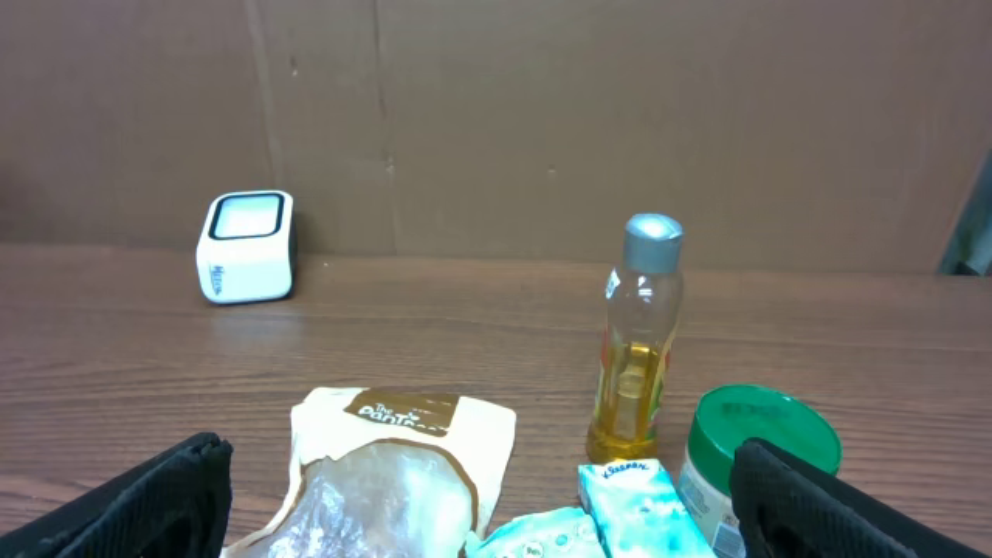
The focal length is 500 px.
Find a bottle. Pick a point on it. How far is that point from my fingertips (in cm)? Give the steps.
Where the fingertips would meet: at (490, 461), depth ≈ 9.5 cm
Bottle: at (645, 278), depth ≈ 27.6 cm
Forward = object depth − fingertip depth = 27.6 − 9.5 = 18.1 cm
Right of the fingertips ≈ 8.5 cm
Down from the fingertips ≈ -3.4 cm
Total distance = √(forward² + right² + down²) = √(18.1² + 8.5² + (-3.4)²) = 20.3 cm
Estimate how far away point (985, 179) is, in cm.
54.4
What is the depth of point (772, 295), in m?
0.55
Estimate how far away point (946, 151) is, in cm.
53.6
